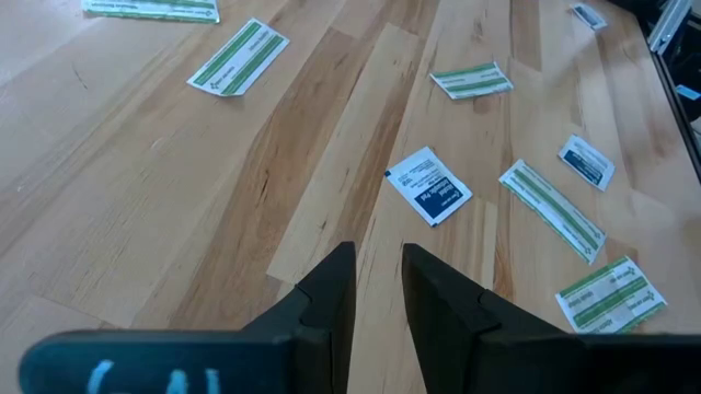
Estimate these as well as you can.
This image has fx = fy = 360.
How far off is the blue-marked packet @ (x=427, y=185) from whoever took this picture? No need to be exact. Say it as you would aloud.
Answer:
twenty-five centimetres
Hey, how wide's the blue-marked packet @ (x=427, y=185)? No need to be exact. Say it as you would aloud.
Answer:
five centimetres
